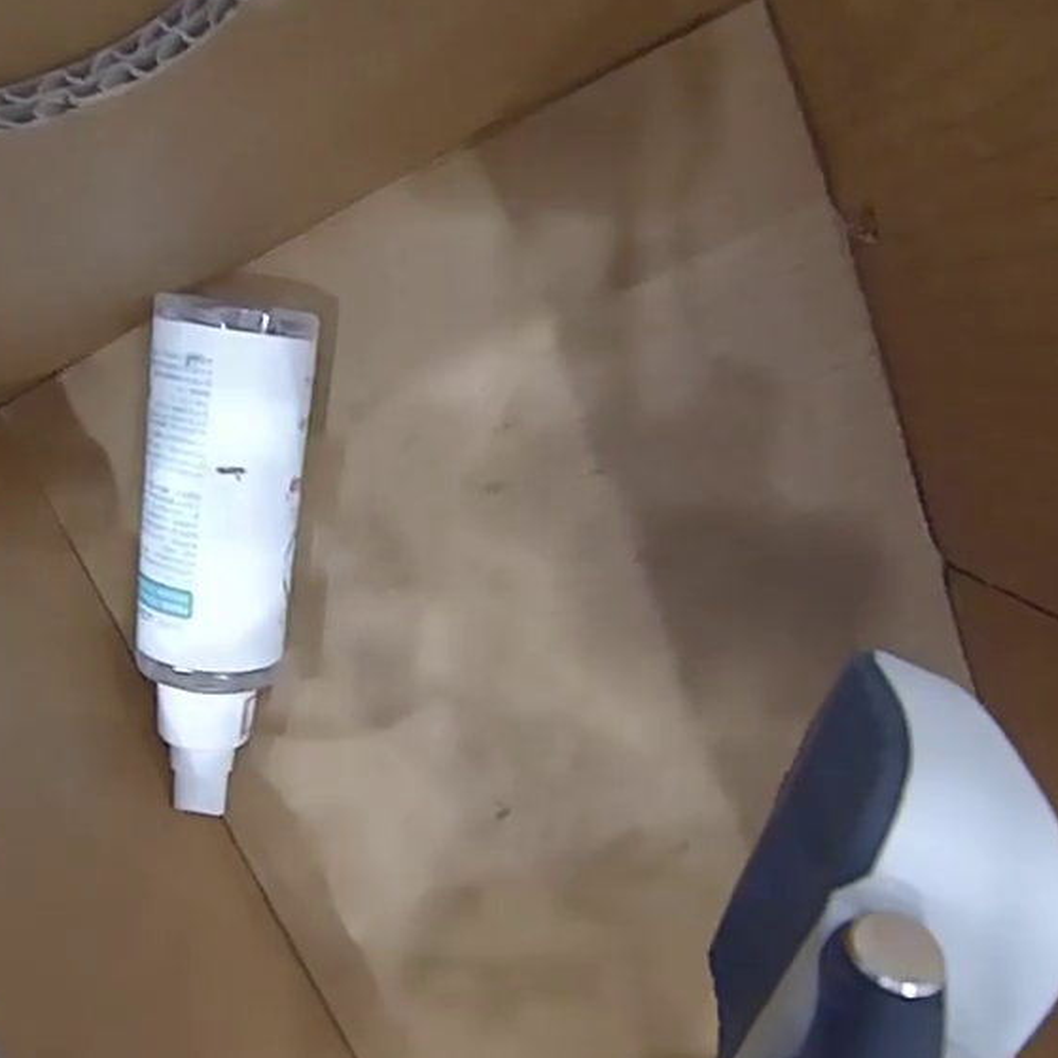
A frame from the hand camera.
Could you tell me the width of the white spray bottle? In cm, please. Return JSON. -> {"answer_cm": 3.9}
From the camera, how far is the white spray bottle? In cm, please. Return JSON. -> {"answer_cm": 22.5}
